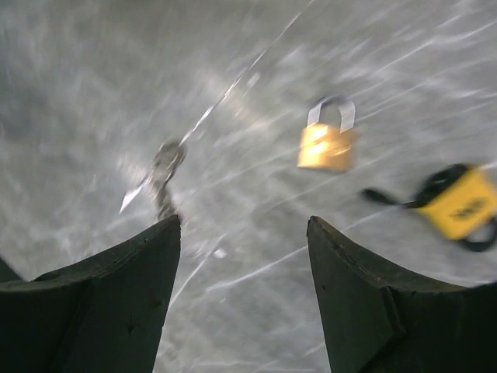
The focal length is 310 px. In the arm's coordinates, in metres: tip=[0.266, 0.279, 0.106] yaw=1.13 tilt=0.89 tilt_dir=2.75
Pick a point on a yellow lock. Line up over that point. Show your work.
Yellow lock: at (464, 206)
Going straight down, the gripper lands at: (257, 209)
Gap right in the picture ≈ 0.146 m
Gap up in the picture ≈ 0.004 m
Picture right, in the arm's axes = (cos(yaw), sin(yaw)) = (cos(1.13), sin(1.13)) = (0.427, 0.904)
Picture up, in the arm's axes = (-sin(yaw), cos(yaw)) = (-0.904, 0.427)
Move = gap right × picture right + gap up × picture up = 0.146 × (0.427, 0.904) + 0.004 × (-0.904, 0.427) = (0.059, 0.134) m
Goal = tip + move = (0.266, 0.279) + (0.059, 0.134) = (0.325, 0.413) m
Distance to move = √(0.059² + 0.134²) = 0.146 m
Lined up to begin with (within 0.02 m)? 0.146 ≥ 0.02, so no
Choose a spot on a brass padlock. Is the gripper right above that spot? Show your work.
Brass padlock: at (327, 144)
Going straight down, the gripper lands at: (257, 209)
Gap right in the picture ≈ 0.054 m
Gap up in the picture ≈ 0.050 m
Picture right, in the arm's axes = (cos(yaw), sin(yaw)) = (cos(1.13), sin(1.13)) = (0.427, 0.904)
Picture up, in the arm's axes = (-sin(yaw), cos(yaw)) = (-0.904, 0.427)
Move = gap right × picture right + gap up × picture up = 0.054 × (0.427, 0.904) + 0.050 × (-0.904, 0.427) = (-0.022, 0.070) m
Goal = tip + move = (0.266, 0.279) + (-0.022, 0.070) = (0.244, 0.349) m
Distance to move = √((-0.022)² + 0.070²) = 0.073 m
Lined up (within 0.02 m)? 0.073 ≥ 0.02, so no
